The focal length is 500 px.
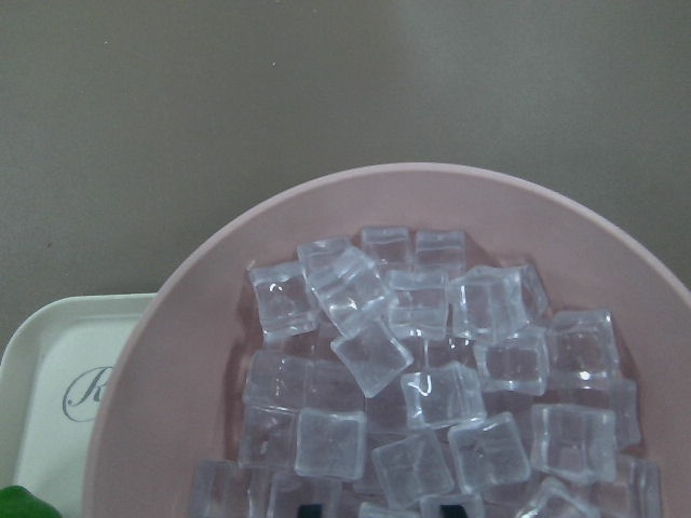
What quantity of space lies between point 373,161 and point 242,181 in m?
0.080

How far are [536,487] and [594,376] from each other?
0.146 ft

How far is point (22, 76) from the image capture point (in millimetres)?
349

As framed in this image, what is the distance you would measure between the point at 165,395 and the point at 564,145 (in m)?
0.256

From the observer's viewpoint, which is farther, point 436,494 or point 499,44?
point 499,44

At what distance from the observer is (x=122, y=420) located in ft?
0.522

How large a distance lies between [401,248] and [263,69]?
0.200 meters

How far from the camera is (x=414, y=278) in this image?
194mm

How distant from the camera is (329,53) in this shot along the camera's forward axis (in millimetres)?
337

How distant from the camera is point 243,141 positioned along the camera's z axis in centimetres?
31.5

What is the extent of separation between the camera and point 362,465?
7.11 inches

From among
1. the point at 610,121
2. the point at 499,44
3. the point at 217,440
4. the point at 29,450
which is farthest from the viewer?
the point at 499,44

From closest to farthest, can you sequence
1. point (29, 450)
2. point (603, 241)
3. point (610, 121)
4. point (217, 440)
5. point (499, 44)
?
point (603, 241) < point (217, 440) < point (29, 450) < point (610, 121) < point (499, 44)

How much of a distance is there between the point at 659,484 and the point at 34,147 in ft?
1.240

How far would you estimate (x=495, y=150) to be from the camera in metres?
0.300

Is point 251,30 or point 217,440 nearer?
point 217,440

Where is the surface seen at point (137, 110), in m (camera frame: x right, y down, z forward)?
(-0.137, -0.100, 0.330)

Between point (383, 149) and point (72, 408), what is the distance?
0.223 metres

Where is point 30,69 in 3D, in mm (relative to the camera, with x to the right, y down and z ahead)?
(-221, -135, 350)

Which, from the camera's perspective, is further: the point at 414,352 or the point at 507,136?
the point at 507,136

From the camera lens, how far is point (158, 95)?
33.3cm

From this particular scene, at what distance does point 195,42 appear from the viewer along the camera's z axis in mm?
349

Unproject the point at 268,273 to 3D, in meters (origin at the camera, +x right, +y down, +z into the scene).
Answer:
(-0.030, 0.004, 0.193)
